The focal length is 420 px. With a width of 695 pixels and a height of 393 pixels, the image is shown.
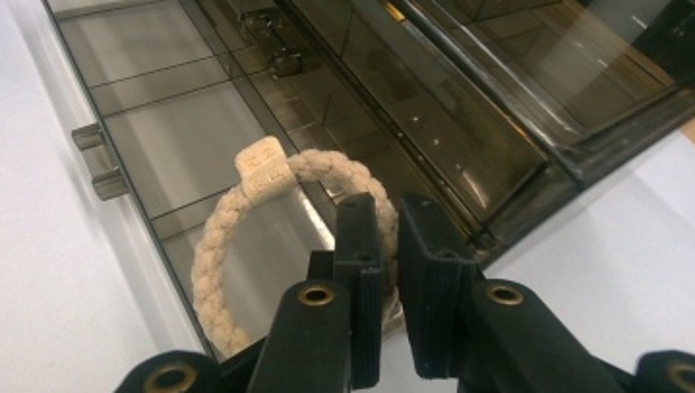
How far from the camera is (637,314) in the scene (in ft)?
0.659

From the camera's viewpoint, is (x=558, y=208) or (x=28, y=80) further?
(x=28, y=80)

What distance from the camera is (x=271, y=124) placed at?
20.8 centimetres

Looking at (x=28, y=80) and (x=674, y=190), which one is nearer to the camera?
(x=28, y=80)

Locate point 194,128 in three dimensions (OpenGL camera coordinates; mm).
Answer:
(-73, 32, -199)

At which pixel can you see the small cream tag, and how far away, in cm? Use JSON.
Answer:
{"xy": [264, 169], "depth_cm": 9.2}

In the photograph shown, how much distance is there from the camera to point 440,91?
11.1 cm

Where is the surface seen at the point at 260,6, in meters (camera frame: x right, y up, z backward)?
(-0.036, 0.078, -0.172)

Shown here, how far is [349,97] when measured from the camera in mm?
144

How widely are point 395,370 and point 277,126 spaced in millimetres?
124

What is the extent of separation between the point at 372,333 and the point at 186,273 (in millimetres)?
112

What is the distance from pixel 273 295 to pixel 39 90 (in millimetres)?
149

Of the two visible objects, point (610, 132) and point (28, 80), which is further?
point (28, 80)

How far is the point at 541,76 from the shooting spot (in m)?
0.193

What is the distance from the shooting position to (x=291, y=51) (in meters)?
0.162

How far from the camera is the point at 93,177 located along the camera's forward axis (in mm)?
159

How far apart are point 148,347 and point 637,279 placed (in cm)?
22.7

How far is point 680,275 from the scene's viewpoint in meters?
0.220

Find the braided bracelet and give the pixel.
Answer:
(219, 250)
